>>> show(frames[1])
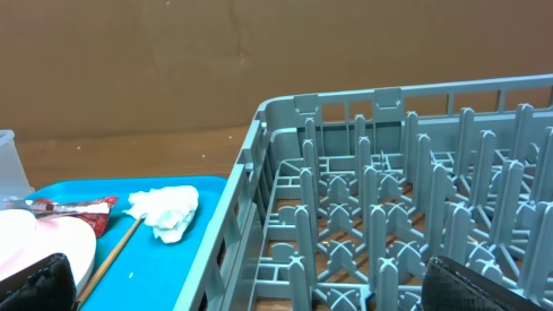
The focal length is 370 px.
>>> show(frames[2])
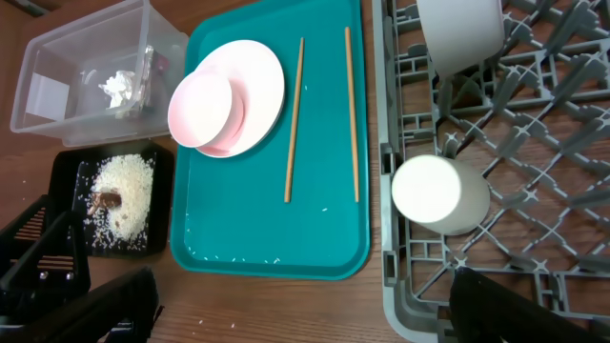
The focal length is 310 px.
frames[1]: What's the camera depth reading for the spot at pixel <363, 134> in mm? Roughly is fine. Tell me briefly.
It's about 401 millimetres away.
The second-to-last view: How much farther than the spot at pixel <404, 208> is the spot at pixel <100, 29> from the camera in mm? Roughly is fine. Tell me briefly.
My estimate is 204 millimetres.
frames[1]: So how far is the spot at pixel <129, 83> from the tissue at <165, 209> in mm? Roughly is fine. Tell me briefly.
Straight line: 340 millimetres.
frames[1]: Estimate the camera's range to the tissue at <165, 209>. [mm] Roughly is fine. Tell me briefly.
The depth is 382 millimetres.
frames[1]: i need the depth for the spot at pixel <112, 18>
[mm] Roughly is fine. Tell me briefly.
That's 576 millimetres.
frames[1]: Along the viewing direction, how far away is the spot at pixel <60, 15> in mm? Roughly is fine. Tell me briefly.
585 millimetres, roughly.
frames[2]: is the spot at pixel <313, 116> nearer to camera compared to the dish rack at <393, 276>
no
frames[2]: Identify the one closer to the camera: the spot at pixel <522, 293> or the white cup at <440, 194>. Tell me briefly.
The white cup at <440, 194> is the nearer one.
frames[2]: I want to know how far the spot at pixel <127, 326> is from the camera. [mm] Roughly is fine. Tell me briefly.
It's 82 millimetres away.
